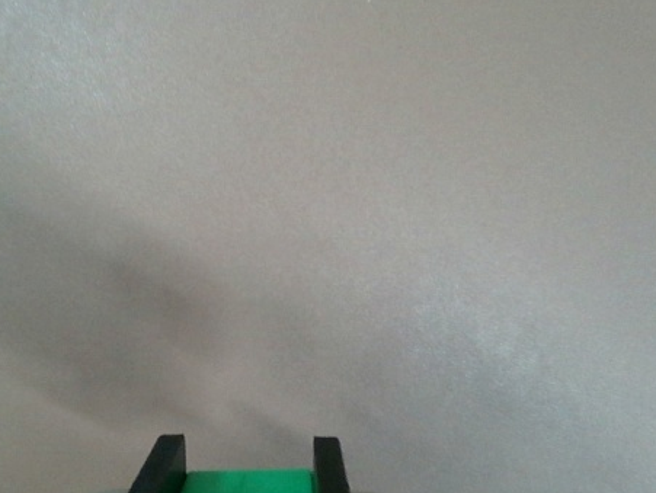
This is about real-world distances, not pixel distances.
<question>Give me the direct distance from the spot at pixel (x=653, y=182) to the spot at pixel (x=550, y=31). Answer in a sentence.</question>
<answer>The distance of the spot at pixel (x=653, y=182) from the spot at pixel (x=550, y=31) is about 79 mm.</answer>
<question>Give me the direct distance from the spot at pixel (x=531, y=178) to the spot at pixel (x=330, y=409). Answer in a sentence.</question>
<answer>The distance of the spot at pixel (x=531, y=178) from the spot at pixel (x=330, y=409) is about 128 mm.</answer>
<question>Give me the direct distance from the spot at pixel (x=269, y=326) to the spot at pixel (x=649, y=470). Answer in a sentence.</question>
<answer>The distance of the spot at pixel (x=269, y=326) from the spot at pixel (x=649, y=470) is about 194 mm.</answer>
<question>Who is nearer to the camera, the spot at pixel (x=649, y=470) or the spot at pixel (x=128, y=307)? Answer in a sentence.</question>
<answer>Between the spot at pixel (x=649, y=470) and the spot at pixel (x=128, y=307), the one that comes first in depth is the spot at pixel (x=128, y=307).</answer>
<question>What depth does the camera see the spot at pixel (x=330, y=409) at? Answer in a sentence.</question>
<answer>The range from the camera to the spot at pixel (x=330, y=409) is 238 mm.</answer>
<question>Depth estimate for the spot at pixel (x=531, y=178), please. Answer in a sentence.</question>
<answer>The distance from the camera to the spot at pixel (x=531, y=178) comes out to 242 mm.</answer>
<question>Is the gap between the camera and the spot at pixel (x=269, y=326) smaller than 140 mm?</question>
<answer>no</answer>
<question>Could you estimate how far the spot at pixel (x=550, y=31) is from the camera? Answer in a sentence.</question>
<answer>The camera is separated from the spot at pixel (x=550, y=31) by 237 mm.</answer>
